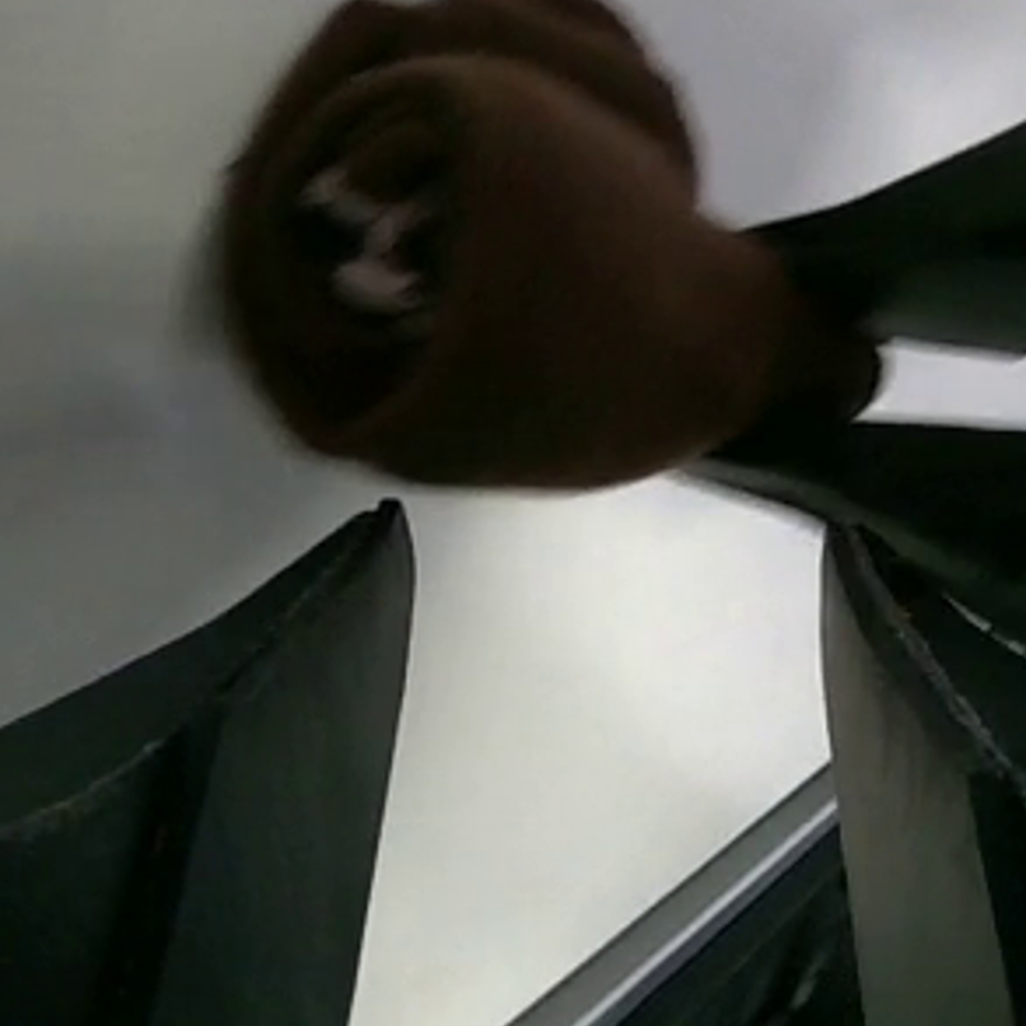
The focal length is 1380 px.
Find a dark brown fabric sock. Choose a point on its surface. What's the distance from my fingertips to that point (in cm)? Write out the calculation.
Where the fingertips would meet: pixel (612, 546), depth ≈ 14.9 cm
Dark brown fabric sock: pixel (474, 285), depth ≈ 12.6 cm
Ahead = object depth - fingertip depth = 12.6 - 14.9 = -2.3 cm
Right of the fingertips ≈ -1.2 cm
Down from the fingertips ≈ -2.7 cm
Total distance = sqrt(ahead^2 + right^2 + down^2) = sqrt((-2.3)^2 + (-1.2)^2 + (-2.7)^2) = 3.7 cm
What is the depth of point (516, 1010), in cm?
26.9
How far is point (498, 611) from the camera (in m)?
0.216
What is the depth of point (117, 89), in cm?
13.0
